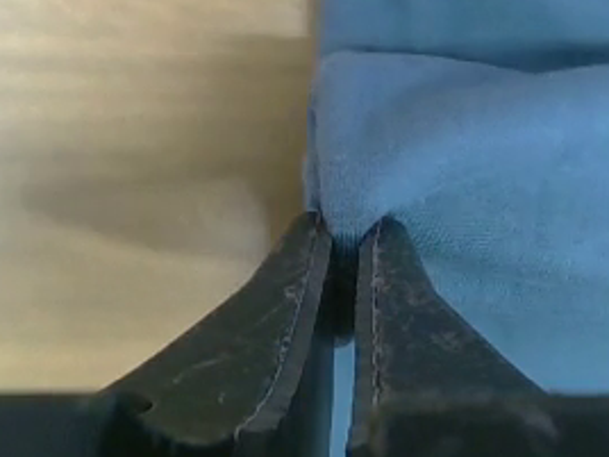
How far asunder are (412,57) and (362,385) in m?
0.106

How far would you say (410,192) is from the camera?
0.152 m

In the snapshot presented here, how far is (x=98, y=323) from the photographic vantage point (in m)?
0.192

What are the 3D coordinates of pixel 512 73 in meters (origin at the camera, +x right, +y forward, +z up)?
(0.042, 0.175, 0.031)

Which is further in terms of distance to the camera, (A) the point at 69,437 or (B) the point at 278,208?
(B) the point at 278,208

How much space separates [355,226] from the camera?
14.1cm

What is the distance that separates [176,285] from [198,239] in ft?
0.036

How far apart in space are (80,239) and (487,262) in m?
0.082

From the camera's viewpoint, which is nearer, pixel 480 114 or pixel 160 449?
pixel 160 449

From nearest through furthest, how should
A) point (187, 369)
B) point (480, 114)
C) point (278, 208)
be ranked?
1. point (187, 369)
2. point (480, 114)
3. point (278, 208)

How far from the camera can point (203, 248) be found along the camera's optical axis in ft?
0.625

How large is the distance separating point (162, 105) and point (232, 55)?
1.7cm

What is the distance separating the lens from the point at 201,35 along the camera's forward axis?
17.4 centimetres

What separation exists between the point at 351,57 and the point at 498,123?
0.032 metres

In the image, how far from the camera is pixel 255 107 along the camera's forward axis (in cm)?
18.1

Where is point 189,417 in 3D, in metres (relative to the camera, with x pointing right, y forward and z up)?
(-0.009, 0.074, -0.015)

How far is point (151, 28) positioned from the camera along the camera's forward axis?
172mm

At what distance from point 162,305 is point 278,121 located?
0.046 m

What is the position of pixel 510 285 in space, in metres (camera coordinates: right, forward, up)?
(0.042, 0.180, -0.011)

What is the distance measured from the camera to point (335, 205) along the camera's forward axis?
0.141m

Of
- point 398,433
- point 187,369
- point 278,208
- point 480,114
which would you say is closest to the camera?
point 398,433

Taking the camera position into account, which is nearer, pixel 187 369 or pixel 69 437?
pixel 69 437

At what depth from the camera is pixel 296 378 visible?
3.39 inches
